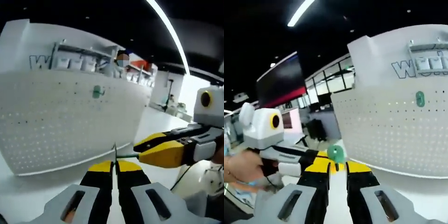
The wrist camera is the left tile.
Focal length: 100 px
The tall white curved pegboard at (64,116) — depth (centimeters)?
28.3 cm
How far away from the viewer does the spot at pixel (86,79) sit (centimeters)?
28.9 cm
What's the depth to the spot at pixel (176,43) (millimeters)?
1758 mm
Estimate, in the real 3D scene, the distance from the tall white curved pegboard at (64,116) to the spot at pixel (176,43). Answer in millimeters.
3013 mm
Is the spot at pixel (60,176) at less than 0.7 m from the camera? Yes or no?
Yes
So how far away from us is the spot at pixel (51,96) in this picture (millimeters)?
236 mm
